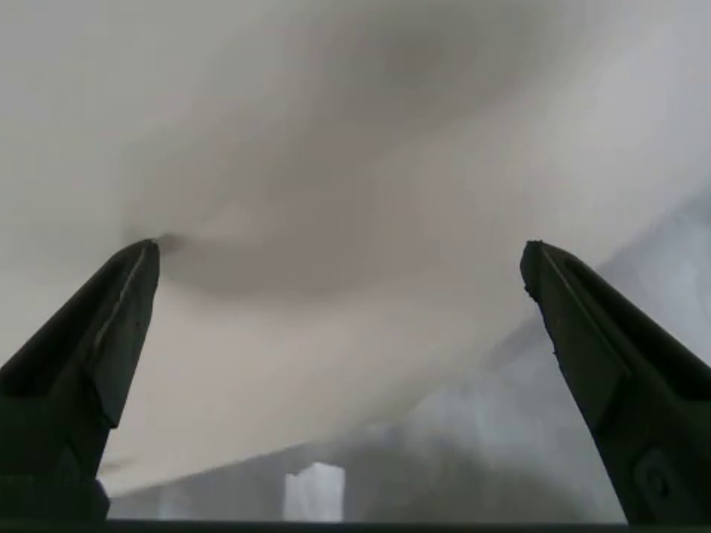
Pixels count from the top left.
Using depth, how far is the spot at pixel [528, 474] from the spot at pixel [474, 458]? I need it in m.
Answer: 0.065 m.
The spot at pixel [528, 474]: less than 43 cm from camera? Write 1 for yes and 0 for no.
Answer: 0
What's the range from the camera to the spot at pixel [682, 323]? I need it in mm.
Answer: 573 mm.
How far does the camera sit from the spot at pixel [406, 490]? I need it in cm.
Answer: 68.5 cm.
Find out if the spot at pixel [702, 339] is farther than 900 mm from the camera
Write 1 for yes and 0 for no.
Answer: 0
